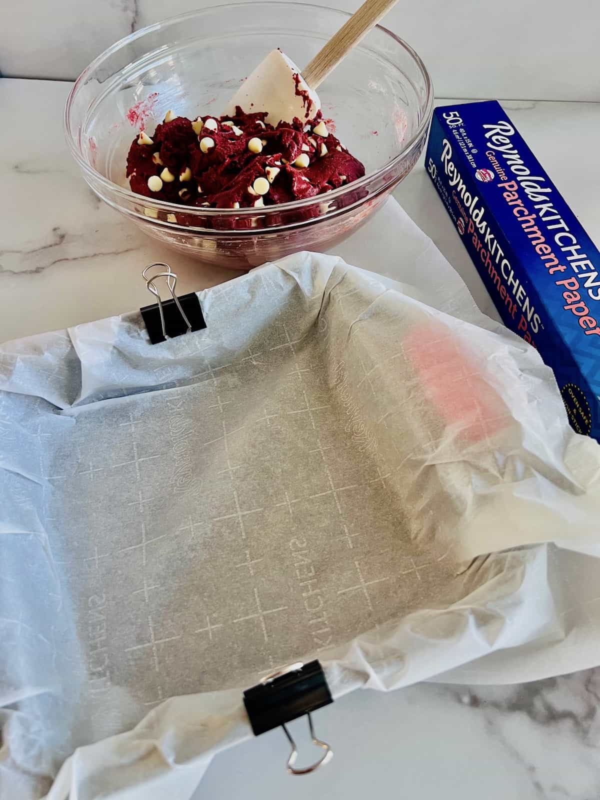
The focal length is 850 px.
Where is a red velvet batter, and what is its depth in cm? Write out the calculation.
Location: (239, 162)
Opposite edges: (127, 162), (358, 161)
Size in the image = √((358 − 127)² + (162 − 161)²) = 231 px
Physical size ≈ 13.1 cm
Depth = focal length × physical size / size in the image = 850 × 13.1 / 231 = 48.2 cm
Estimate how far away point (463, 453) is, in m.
0.40
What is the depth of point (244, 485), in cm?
44.7
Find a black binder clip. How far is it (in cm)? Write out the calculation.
Location: (290, 706)
Opposite edges: (284, 669), (301, 774)
Size in the image = √((301 − 284)² + (774 − 669)²) = 106 px
Physical size ≈ 4.2 cm
Depth = focal length × physical size / size in the image = 850 × 4.2 / 106 = 33.7 cm
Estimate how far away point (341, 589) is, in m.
0.41
